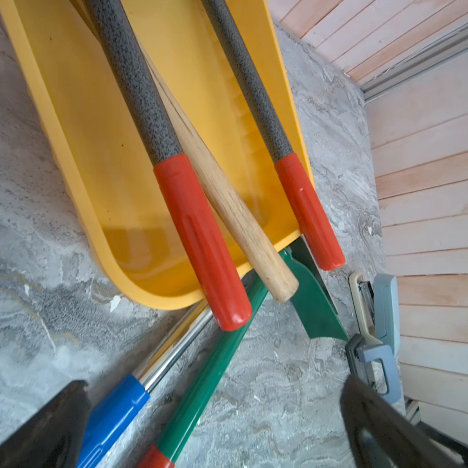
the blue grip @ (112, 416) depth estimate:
7.4 inches
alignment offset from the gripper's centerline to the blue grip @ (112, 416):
2.8 inches left, then 4.0 inches down
